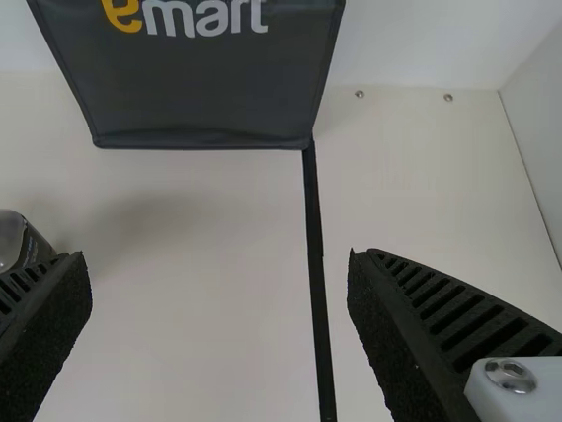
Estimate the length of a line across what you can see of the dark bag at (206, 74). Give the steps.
Physical span ~ 28.7 cm
Edge pixels: (64, 74), (326, 74)
Span in pixels = 326 - 64 = 262 px
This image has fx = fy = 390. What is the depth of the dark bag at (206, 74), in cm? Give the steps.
Depth = focal length * physical span / span in pixels = 390 * 28.7 / 262 = 42.7 cm
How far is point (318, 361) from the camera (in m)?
0.421
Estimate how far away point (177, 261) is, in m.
0.463
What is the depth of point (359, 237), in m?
0.487
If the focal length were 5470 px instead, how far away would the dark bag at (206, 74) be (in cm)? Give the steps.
Depth = focal length * physical span / span in pixels = 5470 * 28.7 / 262 = 599.2 cm
